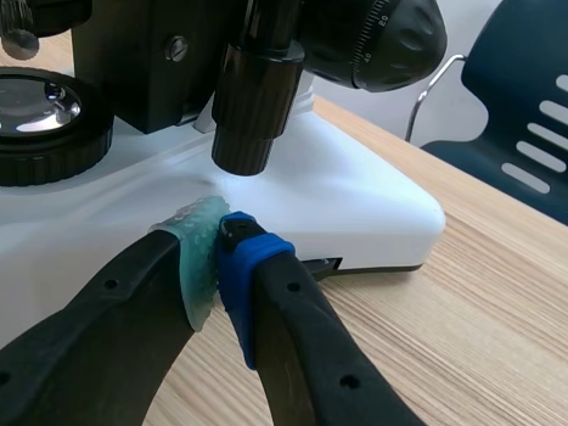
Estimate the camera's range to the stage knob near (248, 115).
Approx. 15.6 cm.
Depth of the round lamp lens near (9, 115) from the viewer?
Approx. 15.3 cm.
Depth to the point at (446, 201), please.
Approx. 35.4 cm.
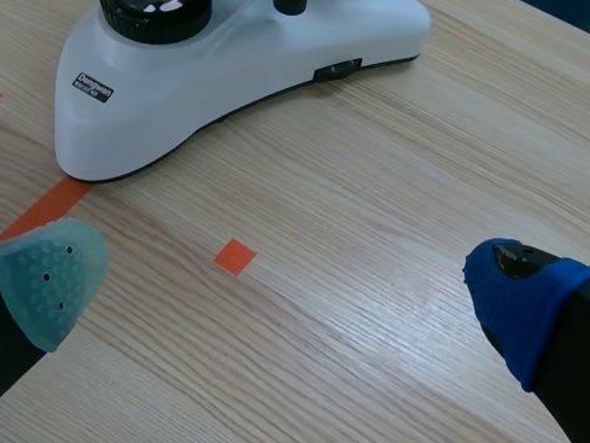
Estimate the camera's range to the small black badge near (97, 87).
Approx. 28.3 cm.
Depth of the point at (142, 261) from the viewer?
Approx. 29.3 cm.
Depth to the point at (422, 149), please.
Approx. 35.8 cm.
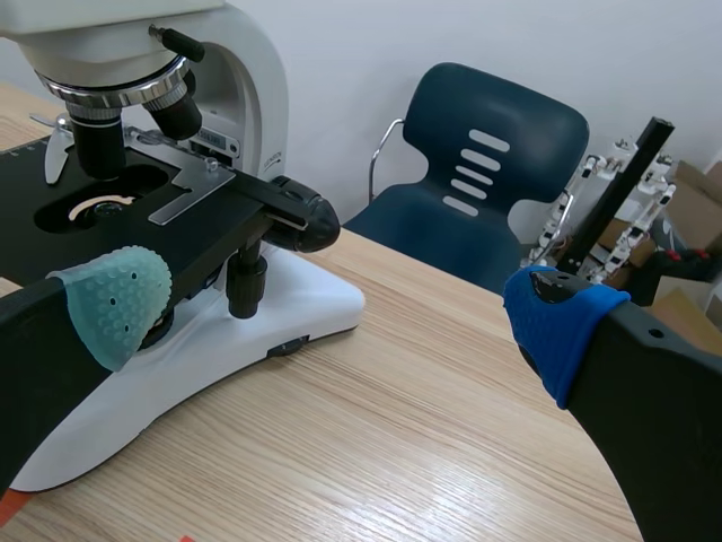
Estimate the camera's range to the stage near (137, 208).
Approx. 23.4 cm.
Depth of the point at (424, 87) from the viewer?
Approx. 110.3 cm.
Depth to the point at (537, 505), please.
Approx. 35.3 cm.
